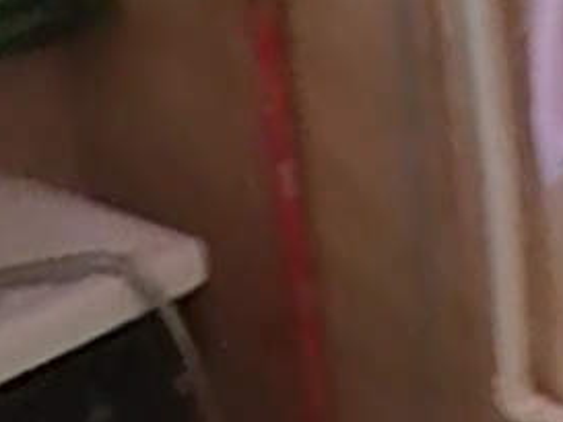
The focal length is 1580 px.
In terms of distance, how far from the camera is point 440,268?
116.1 centimetres

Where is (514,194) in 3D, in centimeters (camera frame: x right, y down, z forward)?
(14.9, -1.1, 100.6)

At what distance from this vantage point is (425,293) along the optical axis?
1.193 m

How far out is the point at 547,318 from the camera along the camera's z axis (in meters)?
1.065

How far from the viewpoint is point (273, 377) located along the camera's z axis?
46.75 inches

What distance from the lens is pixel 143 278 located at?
109.2cm

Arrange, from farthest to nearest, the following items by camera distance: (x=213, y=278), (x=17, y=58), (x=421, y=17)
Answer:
(x=17, y=58) → (x=213, y=278) → (x=421, y=17)

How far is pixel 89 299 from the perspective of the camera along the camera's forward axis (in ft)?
3.566

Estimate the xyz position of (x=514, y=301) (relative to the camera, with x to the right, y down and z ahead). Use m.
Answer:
(0.158, 0.062, 1.065)

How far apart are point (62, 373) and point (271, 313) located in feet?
0.567

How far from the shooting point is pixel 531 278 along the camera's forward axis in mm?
1047

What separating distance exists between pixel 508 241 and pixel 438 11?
0.522ft

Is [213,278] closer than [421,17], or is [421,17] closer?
[421,17]

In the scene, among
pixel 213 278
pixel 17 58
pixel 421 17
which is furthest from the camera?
pixel 17 58

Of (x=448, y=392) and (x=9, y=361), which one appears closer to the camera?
(x=9, y=361)

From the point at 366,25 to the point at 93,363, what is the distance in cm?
29.9

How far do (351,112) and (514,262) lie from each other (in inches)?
7.72

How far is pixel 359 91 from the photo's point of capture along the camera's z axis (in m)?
1.152

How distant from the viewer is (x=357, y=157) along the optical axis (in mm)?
1199

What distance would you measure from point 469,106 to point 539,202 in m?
0.090

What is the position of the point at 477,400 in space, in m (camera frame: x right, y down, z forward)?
(0.146, 0.142, 1.175)

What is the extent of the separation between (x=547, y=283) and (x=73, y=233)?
1.672 ft
